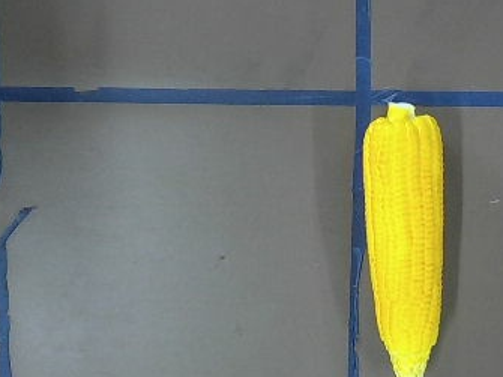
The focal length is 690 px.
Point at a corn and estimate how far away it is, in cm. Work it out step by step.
Location: (403, 143)
Edges: (368, 247), (442, 247)
Apparent size = 442 - 368 = 74 px
True size ≈ 4.6 cm
Distance from the camera = focal length · true size / apparent size = 690 · 4.6 / 74 = 42.9 cm
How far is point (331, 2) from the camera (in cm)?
45.0
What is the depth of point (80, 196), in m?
0.47
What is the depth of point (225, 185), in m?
0.47
